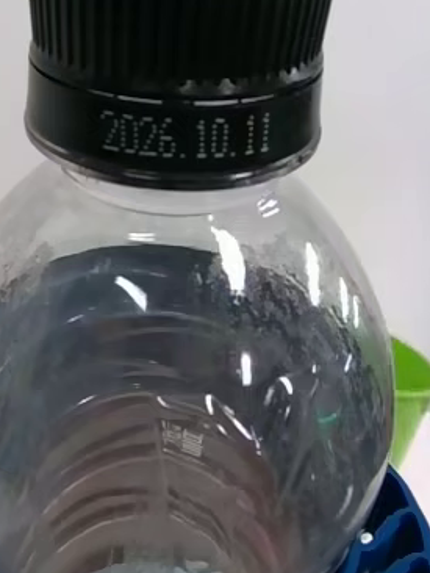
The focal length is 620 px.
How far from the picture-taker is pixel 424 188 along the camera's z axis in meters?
0.77

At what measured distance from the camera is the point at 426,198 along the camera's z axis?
0.78 m

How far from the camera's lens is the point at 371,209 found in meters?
0.72

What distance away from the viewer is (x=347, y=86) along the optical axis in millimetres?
609

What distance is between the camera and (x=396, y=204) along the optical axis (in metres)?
0.75

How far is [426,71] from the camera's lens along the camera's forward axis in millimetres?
675

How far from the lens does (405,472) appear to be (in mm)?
862

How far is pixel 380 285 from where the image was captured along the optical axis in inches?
31.88

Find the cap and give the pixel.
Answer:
(182, 7)
